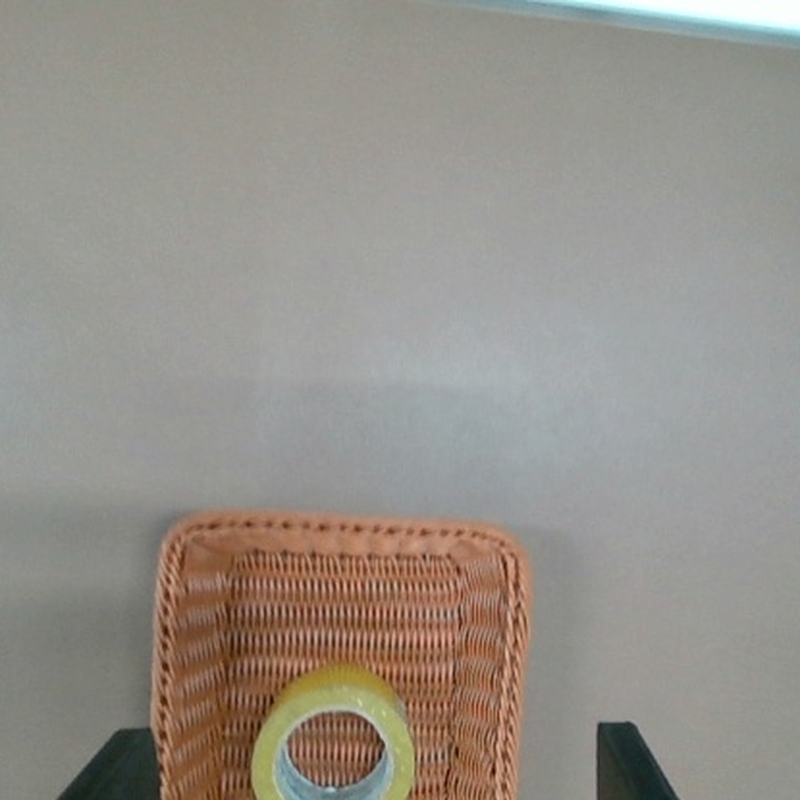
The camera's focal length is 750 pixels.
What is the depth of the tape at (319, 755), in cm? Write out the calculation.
True size ≈ 10.8 cm
Edge pixels: (253, 755), (413, 755)
Size in the image = 413 - 253 = 160 px
Distance from the camera = focal length · true size / size in the image = 750 · 10.8 / 160 = 50.6 cm
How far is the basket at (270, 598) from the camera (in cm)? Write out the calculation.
True size ≈ 24.1 cm
Edge pixels: (153, 716), (517, 732)
Size in the image = √((517 - 153)² + (732 - 716)²) = 364 px
Distance from the camera = focal length · true size / size in the image = 750 · 24.1 / 364 = 49.7 cm
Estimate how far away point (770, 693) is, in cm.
57.3
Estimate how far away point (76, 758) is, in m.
0.534
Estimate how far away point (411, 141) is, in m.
0.543
